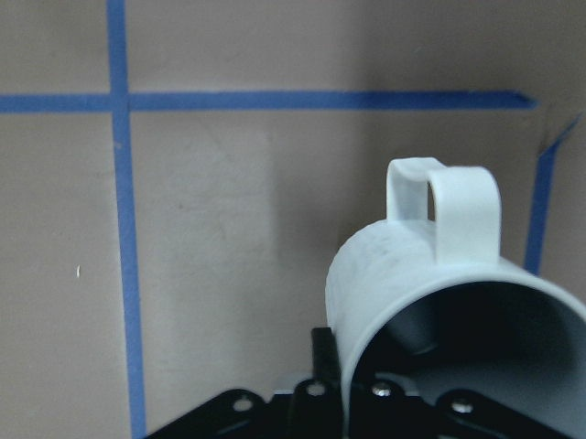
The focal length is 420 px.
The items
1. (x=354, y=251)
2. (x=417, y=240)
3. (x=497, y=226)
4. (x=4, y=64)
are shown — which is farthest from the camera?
(x=4, y=64)

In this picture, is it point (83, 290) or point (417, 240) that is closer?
point (417, 240)

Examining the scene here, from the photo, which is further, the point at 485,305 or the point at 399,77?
the point at 399,77

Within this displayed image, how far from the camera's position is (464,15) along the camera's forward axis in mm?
222

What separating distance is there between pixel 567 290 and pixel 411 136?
0.437 feet

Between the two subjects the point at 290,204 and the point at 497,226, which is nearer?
the point at 497,226

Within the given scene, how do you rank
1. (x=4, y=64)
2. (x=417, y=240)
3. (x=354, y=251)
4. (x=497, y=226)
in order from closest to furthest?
1. (x=497, y=226)
2. (x=417, y=240)
3. (x=354, y=251)
4. (x=4, y=64)

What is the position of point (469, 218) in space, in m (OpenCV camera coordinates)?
(0.055, -0.001, 0.134)

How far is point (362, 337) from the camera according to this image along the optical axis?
130 mm

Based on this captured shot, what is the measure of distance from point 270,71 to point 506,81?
0.419ft

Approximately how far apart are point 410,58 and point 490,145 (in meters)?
0.07

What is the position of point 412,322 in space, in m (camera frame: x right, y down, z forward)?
(0.060, 0.052, 0.219)

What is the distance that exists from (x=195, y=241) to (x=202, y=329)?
5.5 cm

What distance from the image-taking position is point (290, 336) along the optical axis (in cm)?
25.7

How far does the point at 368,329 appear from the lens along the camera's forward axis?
0.13 meters

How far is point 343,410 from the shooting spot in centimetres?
11.3

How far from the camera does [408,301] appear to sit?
0.13 metres

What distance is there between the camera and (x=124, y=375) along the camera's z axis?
0.857 feet

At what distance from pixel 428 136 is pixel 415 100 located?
0.02m

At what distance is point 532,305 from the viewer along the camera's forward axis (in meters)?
0.17

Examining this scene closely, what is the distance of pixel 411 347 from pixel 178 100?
180 millimetres

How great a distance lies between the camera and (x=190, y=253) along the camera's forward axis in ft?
0.81

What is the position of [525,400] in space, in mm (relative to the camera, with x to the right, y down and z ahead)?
(89, 70, 165)
